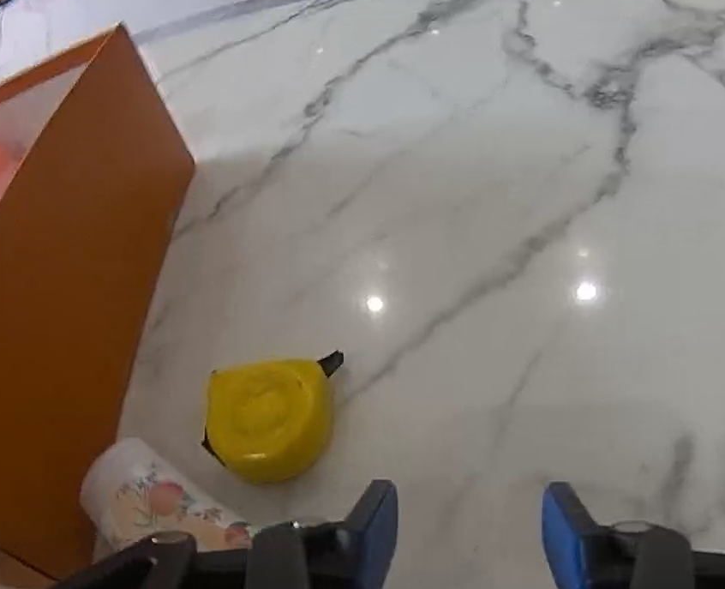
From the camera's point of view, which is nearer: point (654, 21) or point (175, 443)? point (175, 443)
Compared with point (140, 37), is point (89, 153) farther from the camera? No.
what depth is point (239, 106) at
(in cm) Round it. 47
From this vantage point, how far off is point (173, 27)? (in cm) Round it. 182
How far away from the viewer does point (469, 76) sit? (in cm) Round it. 41
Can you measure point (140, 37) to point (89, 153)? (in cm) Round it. 182
